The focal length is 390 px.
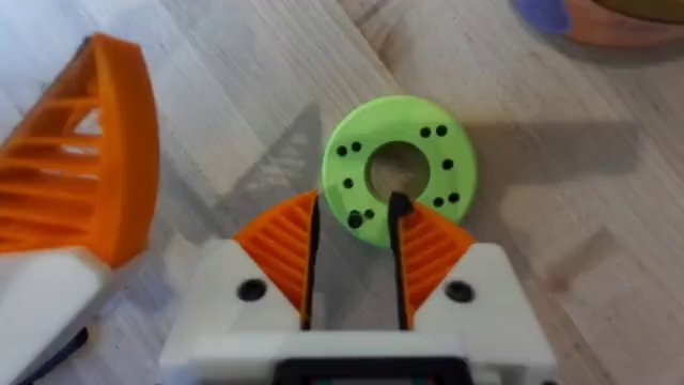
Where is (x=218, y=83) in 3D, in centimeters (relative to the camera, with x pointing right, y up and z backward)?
(-8.4, 6.7, -25.5)

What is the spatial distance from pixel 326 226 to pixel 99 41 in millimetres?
179

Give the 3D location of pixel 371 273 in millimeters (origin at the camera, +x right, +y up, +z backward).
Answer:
(16, -55, -249)

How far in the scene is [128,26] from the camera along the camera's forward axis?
0.262 m

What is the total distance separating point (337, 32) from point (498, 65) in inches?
3.83

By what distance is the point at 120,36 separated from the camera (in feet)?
0.865

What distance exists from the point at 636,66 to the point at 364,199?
0.165 metres

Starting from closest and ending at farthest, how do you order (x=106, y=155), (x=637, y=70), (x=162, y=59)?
(x=106, y=155)
(x=637, y=70)
(x=162, y=59)

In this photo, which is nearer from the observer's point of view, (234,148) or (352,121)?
(352,121)

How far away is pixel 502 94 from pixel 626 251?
114mm

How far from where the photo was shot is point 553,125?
0.732 ft

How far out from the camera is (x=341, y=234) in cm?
25.0

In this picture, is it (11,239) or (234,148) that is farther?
(234,148)

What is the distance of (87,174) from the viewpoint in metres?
0.097

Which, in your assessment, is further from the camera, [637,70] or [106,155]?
[637,70]

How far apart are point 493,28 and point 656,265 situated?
0.163 metres

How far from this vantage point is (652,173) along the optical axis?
0.217 metres

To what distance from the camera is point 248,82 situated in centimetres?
25.1

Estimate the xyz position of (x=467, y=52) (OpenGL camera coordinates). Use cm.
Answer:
(7.0, 7.8, -22.7)

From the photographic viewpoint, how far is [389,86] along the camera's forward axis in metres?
0.236

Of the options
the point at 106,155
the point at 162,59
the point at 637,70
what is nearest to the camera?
the point at 106,155

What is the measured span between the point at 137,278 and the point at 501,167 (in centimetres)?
25.7

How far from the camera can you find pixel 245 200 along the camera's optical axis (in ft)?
0.850
